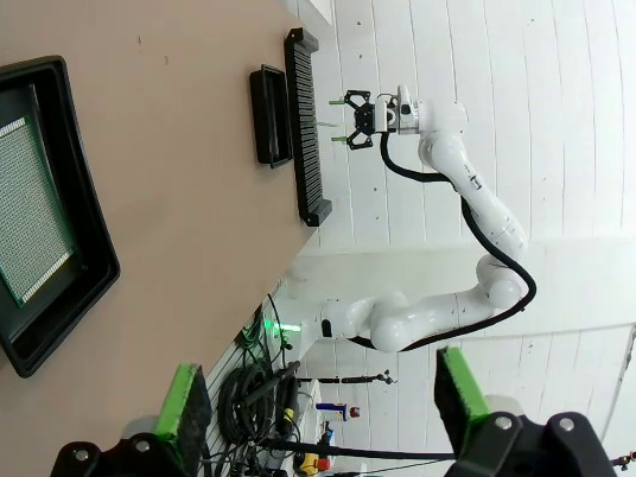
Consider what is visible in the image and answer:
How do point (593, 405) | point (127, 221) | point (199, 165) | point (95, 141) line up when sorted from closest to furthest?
point (95, 141) → point (127, 221) → point (199, 165) → point (593, 405)

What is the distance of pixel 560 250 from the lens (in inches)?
77.64

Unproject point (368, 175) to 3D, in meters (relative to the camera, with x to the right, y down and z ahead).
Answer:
(0.261, -0.329, 2.201)

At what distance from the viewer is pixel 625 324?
196.8 centimetres

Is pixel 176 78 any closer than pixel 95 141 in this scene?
No

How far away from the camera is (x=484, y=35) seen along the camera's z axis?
1.875m

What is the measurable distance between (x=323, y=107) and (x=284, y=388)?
1.458 meters

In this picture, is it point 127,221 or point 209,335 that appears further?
point 209,335

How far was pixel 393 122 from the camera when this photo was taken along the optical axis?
99.0 cm

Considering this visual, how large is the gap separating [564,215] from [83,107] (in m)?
2.211

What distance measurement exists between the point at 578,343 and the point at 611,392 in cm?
48.0

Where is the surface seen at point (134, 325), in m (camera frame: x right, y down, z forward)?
(-0.186, 0.088, 0.403)

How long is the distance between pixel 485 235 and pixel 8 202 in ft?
3.276

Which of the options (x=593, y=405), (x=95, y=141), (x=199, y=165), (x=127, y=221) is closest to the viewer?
(x=95, y=141)

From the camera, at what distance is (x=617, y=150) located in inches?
71.26

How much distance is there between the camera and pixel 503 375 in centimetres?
224.2

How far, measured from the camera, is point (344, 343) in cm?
245.6

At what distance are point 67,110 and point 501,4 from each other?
218.7cm

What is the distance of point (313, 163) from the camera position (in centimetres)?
109.6

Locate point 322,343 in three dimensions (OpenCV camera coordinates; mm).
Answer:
(22, 621, 2491)

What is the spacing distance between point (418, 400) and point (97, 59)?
2.517 metres

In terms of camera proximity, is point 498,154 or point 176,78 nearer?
point 176,78

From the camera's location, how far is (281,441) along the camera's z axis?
0.902 metres
